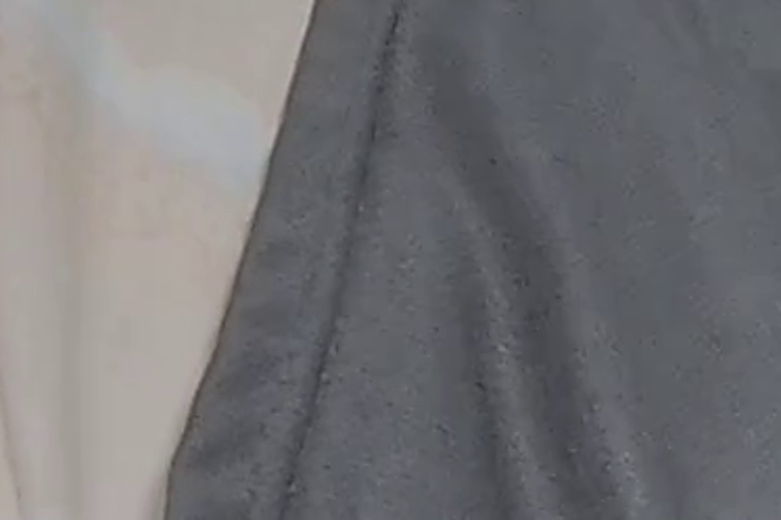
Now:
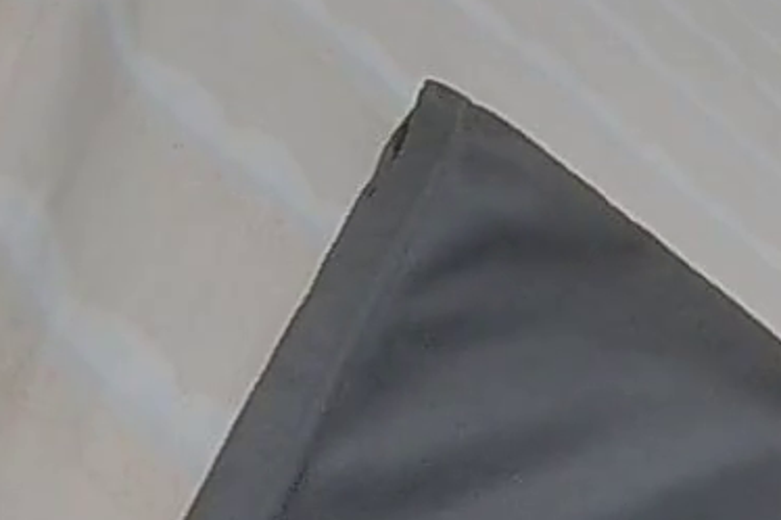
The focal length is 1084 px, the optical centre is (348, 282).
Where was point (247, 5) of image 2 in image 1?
out of view
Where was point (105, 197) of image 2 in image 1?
out of view
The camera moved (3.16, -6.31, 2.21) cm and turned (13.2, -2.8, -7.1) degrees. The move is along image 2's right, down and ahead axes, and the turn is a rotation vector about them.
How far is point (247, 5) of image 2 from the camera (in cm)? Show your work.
In image 1: out of view, so can't triangulate
Depth by eye ≈ 30.1 cm
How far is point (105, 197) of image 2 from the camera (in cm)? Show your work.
In image 1: out of view, so can't triangulate
Depth by eye ≈ 22.5 cm
